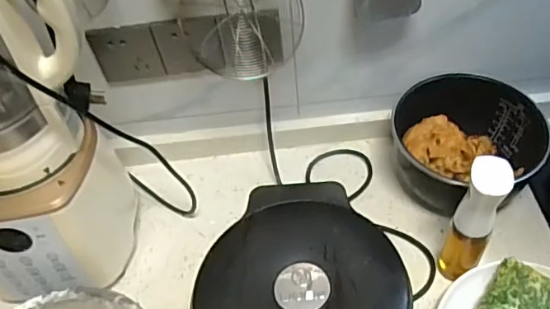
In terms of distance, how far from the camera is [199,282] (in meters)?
0.661

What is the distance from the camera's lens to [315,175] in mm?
885

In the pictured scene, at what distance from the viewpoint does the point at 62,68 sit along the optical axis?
0.610 metres

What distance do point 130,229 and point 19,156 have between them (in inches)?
7.45

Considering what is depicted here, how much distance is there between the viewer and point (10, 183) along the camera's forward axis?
0.665 m

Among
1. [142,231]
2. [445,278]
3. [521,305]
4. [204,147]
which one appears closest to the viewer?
[521,305]

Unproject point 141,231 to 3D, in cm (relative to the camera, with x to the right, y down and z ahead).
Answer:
(-19.9, 11.9, 83.0)

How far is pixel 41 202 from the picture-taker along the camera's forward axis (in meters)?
0.660

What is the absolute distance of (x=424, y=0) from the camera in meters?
0.746

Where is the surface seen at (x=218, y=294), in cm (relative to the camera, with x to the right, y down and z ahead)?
(-6.7, 17.2, 64.6)

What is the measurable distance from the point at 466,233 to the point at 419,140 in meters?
0.220

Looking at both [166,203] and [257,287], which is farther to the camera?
[166,203]

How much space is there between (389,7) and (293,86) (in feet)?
0.686

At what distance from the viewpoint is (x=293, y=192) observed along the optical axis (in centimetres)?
73.3

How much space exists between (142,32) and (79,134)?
6.46 inches

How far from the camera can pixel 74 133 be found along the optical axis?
0.689 meters

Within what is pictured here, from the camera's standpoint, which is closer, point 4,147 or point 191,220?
point 4,147

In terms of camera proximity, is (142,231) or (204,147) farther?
(204,147)

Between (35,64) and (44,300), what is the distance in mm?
294

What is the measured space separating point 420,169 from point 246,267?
290 mm

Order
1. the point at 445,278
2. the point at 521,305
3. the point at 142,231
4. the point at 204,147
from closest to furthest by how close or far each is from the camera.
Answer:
the point at 521,305, the point at 445,278, the point at 142,231, the point at 204,147

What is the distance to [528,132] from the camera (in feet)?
2.672

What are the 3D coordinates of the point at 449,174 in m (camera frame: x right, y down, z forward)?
(0.282, 0.032, 0.815)
